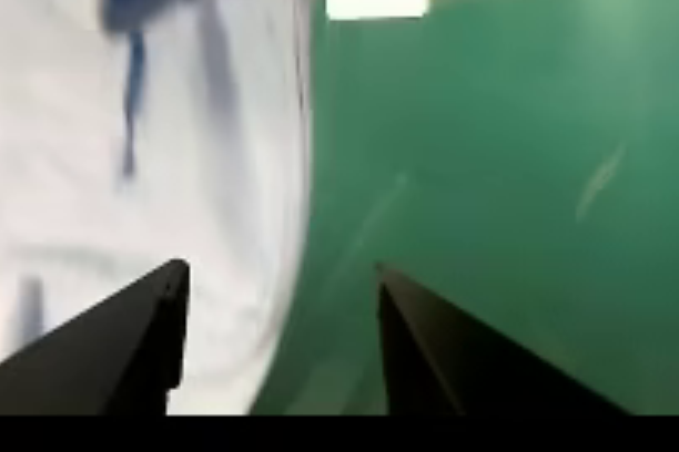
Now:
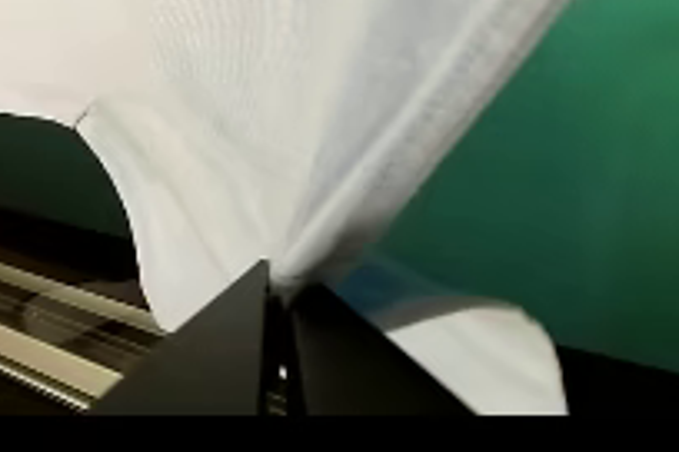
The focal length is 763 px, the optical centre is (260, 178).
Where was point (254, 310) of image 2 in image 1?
on the gripper
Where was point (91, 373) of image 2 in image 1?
out of view
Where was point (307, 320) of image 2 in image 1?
on the gripper
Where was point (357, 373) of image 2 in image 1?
on the gripper
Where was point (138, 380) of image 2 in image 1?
on the gripper
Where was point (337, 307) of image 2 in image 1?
on the gripper
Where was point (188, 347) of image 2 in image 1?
on the gripper
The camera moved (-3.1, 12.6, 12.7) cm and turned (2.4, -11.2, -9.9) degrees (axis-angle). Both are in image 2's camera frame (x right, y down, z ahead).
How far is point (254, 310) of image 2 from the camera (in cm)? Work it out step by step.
Match in image 1: it moves with the camera, so can't triangulate
Depth ≈ 13.3 cm
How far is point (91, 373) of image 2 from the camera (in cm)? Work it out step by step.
Match in image 1: out of view, so can't triangulate
Depth ≈ 42.1 cm
